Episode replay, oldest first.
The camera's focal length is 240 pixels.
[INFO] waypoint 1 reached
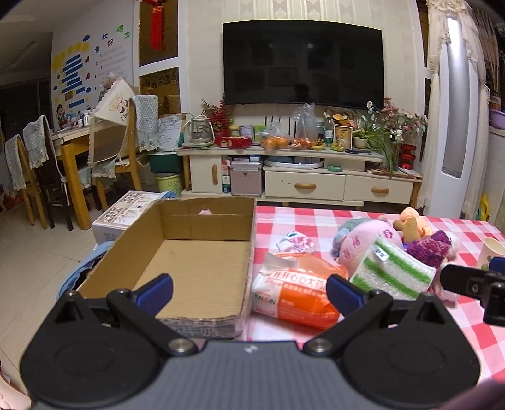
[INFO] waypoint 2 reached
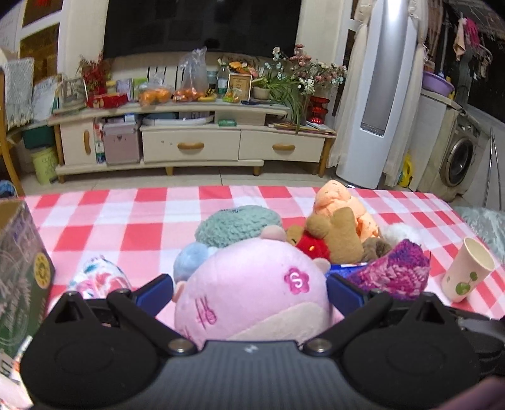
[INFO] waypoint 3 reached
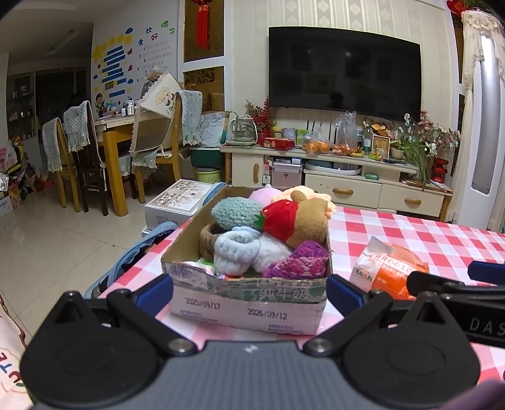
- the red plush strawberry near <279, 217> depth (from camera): 0.3 meters.
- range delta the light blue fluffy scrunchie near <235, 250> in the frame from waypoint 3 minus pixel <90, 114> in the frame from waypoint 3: -0.9 meters.
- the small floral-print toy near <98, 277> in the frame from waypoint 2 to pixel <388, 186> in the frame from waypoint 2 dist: 1.7 meters.
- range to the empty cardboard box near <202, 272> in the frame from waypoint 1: 0.4 meters.
